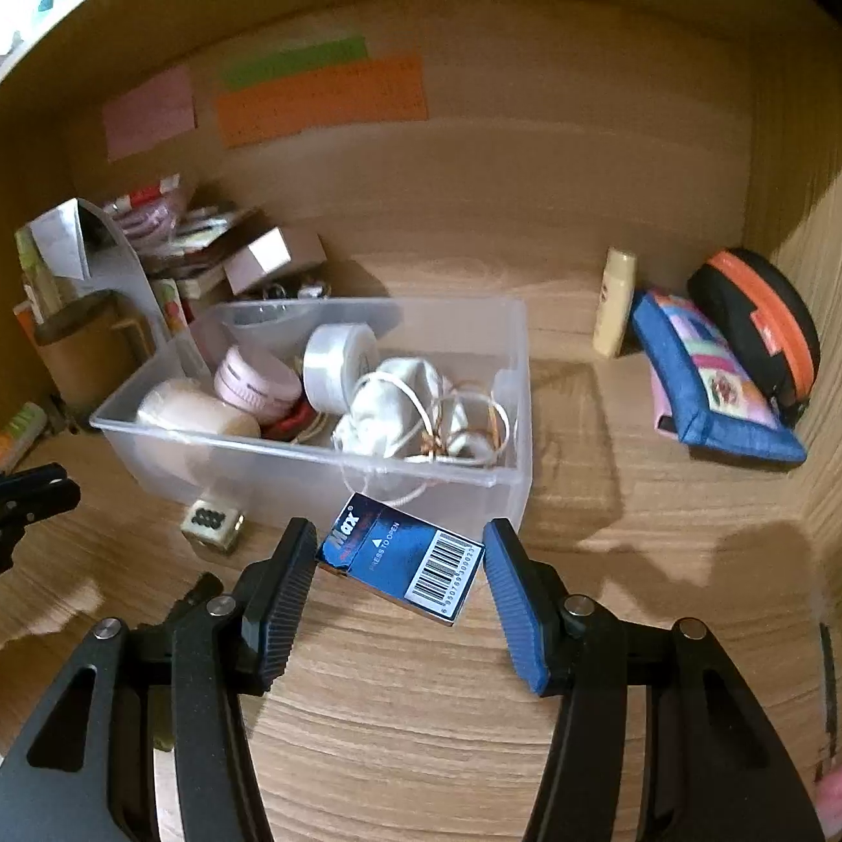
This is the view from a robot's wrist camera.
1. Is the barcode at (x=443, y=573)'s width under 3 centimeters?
yes
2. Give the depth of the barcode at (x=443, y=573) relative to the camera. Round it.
About 11 centimeters from the camera.
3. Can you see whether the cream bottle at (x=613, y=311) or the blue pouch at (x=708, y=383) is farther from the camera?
The cream bottle is farther.
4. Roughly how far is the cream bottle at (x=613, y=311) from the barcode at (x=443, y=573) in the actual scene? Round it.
roughly 30 centimeters
